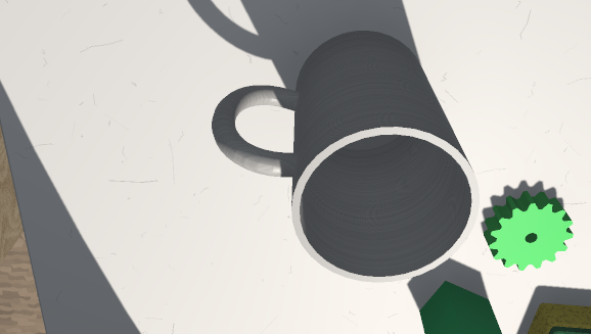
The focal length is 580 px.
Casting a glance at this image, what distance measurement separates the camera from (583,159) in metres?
0.33

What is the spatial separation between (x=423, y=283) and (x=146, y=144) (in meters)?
0.20

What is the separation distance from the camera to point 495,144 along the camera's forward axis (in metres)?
0.33

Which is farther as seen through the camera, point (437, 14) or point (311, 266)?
point (311, 266)

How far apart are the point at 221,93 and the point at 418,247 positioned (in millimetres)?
138

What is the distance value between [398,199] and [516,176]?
0.340 ft

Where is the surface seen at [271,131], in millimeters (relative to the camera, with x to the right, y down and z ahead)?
(-13, -20, 324)

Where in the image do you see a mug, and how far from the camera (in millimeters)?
[370, 181], 296 millimeters

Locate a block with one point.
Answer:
[462, 332]

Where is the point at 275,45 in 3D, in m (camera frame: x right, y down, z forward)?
(-0.010, -0.063, 0.299)

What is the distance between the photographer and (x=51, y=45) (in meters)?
0.30

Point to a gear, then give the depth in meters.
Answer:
(528, 230), 0.340 meters

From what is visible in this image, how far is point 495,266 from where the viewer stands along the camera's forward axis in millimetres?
372

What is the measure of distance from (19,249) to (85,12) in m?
1.38

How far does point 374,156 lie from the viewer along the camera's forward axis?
316mm

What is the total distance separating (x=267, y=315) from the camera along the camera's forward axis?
1.298 ft

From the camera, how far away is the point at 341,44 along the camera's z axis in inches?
11.10

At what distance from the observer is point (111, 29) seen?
0.30 meters
